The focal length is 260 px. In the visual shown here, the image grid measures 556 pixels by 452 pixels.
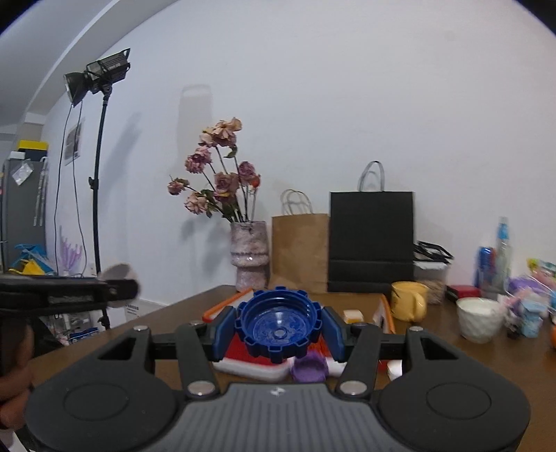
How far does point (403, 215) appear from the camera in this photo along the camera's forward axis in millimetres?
665

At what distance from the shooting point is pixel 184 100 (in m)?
1.040

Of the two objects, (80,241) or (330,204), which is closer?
(330,204)

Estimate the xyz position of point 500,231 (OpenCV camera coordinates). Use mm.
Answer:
(718, -64, 609)

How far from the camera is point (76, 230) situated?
154.2 centimetres

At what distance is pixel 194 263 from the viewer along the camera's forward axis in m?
1.097

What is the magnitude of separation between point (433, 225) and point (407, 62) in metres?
0.611

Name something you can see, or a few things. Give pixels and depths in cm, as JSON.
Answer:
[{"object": "blue ridged lid", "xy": [278, 325], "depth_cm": 13.8}]

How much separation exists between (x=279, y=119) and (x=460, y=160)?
2.188ft

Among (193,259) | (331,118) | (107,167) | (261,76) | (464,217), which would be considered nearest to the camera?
(464,217)

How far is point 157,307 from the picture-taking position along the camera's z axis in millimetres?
1213

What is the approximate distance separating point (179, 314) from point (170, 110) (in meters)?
1.010

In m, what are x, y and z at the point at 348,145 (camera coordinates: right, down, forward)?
(0.235, -0.358, 0.805)

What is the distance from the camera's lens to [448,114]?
0.654 meters

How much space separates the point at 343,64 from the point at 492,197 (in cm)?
71.5

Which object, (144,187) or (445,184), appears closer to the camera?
(445,184)

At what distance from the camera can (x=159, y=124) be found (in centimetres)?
111.3

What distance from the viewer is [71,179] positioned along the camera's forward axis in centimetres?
154.9
